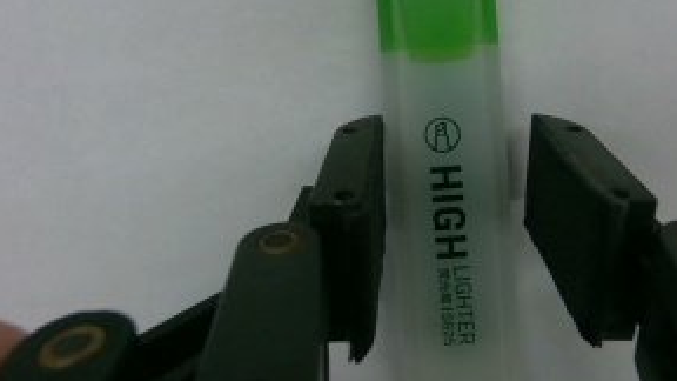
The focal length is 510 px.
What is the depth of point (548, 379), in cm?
12.6
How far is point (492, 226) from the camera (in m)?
0.10
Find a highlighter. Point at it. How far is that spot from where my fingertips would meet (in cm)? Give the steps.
Where the fingertips would meet: pixel (459, 156), depth: about 11.4 cm
Highlighter: pixel (445, 132), depth: about 9.7 cm
Ahead = object depth - fingertip depth = 9.7 - 11.4 = -1.7 cm
Right of the fingertips: about -0.4 cm
Down from the fingertips: about -0.6 cm
Straight-line distance = sqrt(ahead^2 + right^2 + down^2) = sqrt((-1.7)^2 + (-0.4)^2 + (-0.6)^2) = 1.8 cm
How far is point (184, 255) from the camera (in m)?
0.12
